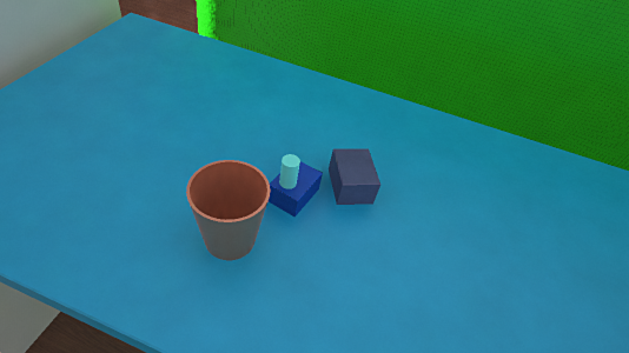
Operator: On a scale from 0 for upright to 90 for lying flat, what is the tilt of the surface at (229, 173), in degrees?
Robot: around 8 deg
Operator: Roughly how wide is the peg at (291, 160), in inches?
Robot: around 0.9 inches
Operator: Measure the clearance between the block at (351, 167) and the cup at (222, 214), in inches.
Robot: around 4.3 inches
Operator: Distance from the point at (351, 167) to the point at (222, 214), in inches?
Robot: around 6.9 inches
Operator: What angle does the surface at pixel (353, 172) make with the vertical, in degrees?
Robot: around 90 deg
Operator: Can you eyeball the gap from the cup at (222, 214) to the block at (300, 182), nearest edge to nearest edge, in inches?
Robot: around 1.6 inches
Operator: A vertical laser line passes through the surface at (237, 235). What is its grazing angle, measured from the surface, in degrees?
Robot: around 8 deg
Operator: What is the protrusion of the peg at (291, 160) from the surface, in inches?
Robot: around 1.5 inches
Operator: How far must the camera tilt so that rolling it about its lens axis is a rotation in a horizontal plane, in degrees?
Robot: around 44 deg
